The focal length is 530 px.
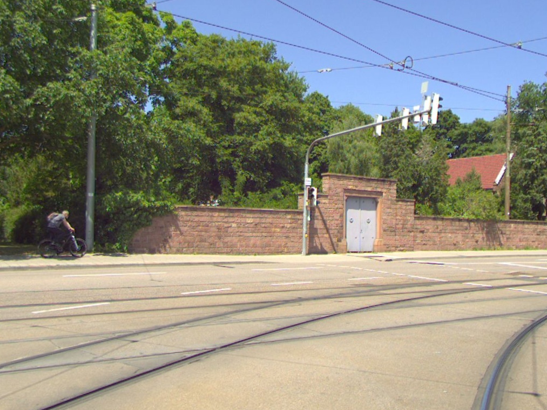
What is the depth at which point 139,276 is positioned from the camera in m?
14.1

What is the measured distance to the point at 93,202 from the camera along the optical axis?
2202 cm

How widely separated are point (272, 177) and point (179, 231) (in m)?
13.4

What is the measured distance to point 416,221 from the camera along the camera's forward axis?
31098 mm

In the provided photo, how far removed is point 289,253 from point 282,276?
390 inches

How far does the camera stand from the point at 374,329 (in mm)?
7990

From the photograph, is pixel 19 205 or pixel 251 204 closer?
pixel 251 204

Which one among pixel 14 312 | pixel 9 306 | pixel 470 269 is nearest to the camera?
pixel 14 312

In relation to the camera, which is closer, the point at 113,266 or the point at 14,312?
the point at 14,312

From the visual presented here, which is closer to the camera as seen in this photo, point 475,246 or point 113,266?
point 113,266

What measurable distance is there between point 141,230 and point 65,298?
37.3 ft

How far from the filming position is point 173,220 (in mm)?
22407

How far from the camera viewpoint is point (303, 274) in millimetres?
16083

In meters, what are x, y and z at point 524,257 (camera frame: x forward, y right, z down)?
(28.13, 12.89, 2.61)

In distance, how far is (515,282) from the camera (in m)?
15.6

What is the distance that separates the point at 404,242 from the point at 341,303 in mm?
20779

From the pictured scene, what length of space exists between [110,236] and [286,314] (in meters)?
14.8

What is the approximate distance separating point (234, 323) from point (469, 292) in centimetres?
694

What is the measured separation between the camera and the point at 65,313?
340 inches

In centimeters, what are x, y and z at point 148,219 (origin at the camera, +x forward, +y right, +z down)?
(2173, -517, 60)

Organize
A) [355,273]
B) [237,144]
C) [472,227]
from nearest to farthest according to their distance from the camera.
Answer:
[355,273], [237,144], [472,227]

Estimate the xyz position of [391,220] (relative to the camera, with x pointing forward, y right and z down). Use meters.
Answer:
(29.79, 6.47, 0.83)

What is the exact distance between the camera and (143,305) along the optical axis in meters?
9.72
